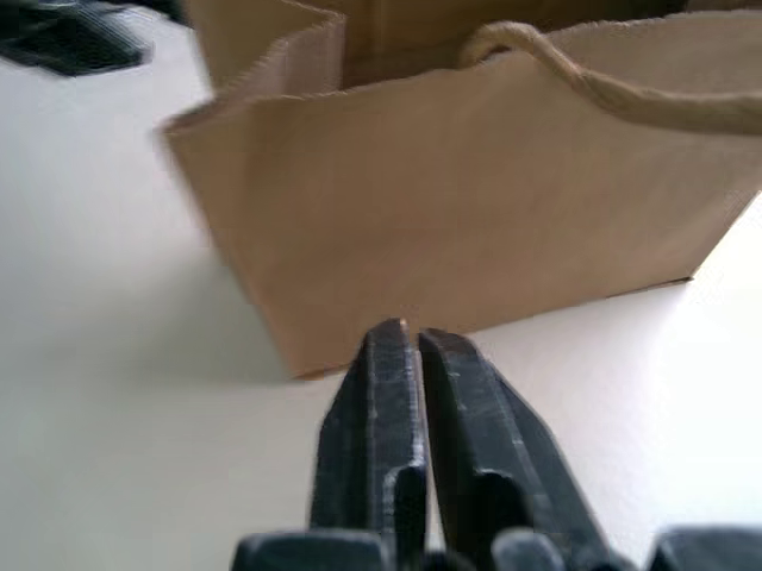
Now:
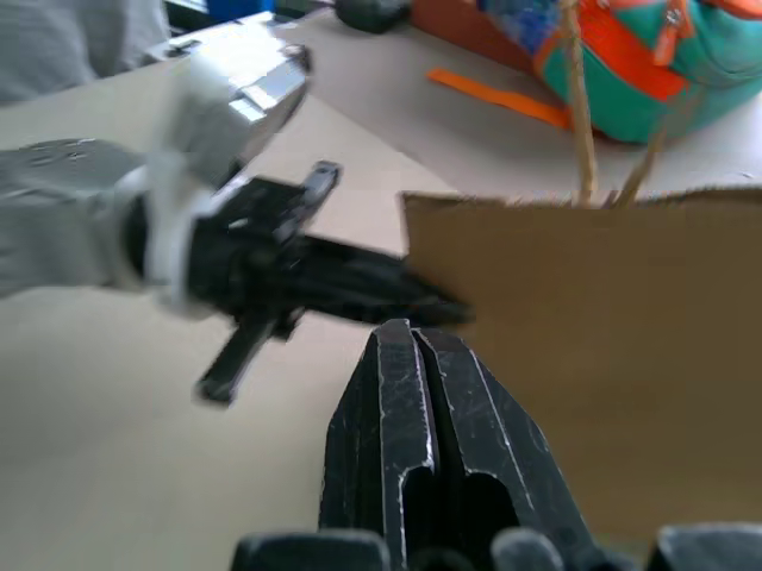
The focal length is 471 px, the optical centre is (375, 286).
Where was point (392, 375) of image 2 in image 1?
on the gripper
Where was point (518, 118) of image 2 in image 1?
out of view
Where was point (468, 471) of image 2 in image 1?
on the gripper
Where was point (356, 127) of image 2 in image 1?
out of view
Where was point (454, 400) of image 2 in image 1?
on the gripper
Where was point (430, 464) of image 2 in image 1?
on the gripper
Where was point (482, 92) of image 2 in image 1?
out of view
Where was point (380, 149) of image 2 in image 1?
out of view
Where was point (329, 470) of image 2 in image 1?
on the gripper
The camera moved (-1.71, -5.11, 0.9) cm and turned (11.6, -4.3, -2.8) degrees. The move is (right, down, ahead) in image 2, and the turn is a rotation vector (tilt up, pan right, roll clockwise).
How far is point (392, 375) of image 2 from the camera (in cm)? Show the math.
Same point in image 1: it moves with the camera, so can't triangulate
Depth by eye: about 7.1 cm
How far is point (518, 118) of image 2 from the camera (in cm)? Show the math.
Same point in image 1: out of view, so can't triangulate
Depth by eye: about 44.5 cm
